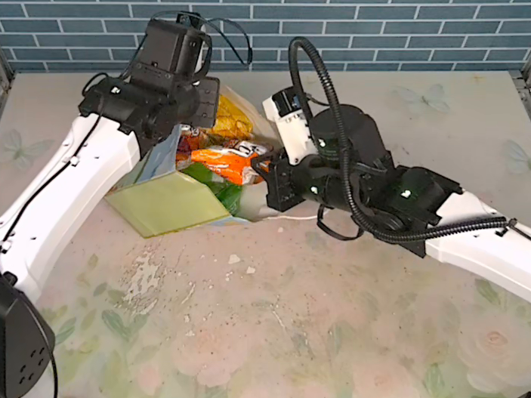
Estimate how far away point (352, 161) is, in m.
0.589
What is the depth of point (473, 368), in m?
0.850
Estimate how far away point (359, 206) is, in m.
0.578
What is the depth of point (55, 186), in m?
0.502
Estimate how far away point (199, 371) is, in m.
0.837
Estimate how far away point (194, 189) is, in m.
0.773
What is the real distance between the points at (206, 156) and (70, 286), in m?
0.373
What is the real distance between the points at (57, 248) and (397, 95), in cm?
89.1
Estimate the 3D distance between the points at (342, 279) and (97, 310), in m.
0.407
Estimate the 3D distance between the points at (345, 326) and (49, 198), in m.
0.571
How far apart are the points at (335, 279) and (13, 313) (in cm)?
61.5
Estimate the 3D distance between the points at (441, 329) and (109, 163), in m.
0.631
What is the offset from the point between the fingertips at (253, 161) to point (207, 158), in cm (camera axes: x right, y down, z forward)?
-6.3, -0.6, -1.7
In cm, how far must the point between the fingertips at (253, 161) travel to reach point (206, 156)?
6.7
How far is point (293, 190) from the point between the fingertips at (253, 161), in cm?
10.2
